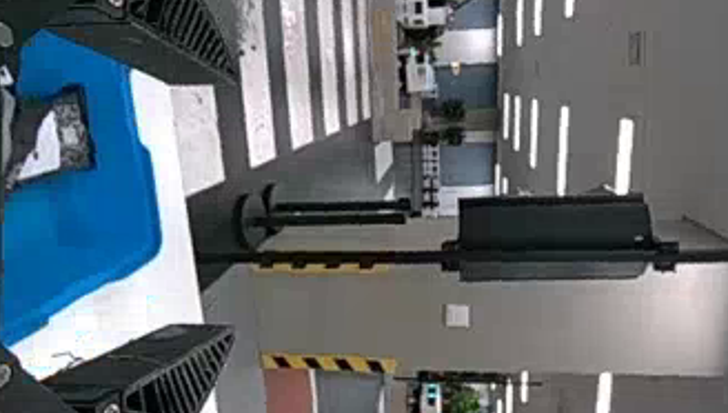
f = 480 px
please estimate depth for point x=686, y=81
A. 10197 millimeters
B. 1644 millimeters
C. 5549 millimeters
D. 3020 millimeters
D. 3020 millimeters
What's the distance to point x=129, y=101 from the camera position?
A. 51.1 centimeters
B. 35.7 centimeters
A. 51.1 centimeters
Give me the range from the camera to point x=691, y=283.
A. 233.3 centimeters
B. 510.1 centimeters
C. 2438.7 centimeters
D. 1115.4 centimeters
A. 233.3 centimeters
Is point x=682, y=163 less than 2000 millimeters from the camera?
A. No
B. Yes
A. No
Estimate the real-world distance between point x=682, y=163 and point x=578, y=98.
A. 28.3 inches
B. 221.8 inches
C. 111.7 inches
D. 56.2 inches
C. 111.7 inches
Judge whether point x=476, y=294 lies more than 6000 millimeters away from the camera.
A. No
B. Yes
A. No
